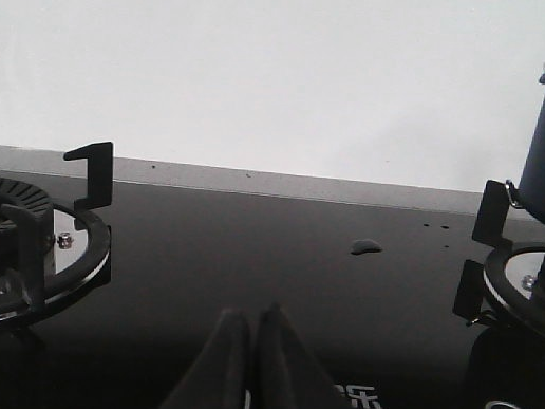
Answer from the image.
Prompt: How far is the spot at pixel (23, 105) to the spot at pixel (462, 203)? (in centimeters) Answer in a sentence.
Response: That's roughly 46.9 centimetres.

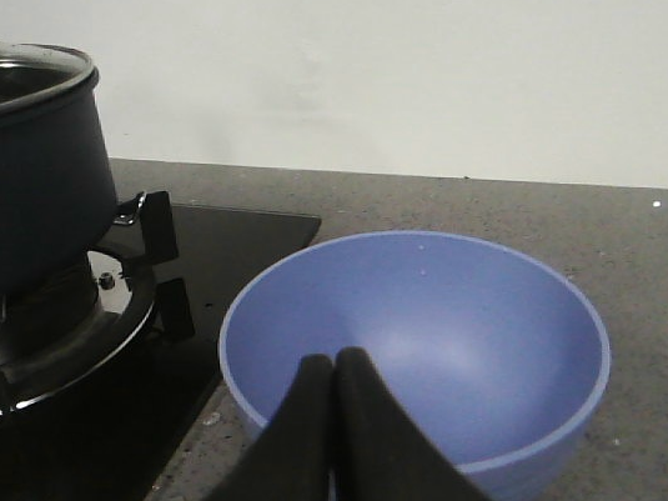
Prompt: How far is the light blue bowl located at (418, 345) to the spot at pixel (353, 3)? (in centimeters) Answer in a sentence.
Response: That's roughly 30.7 centimetres.

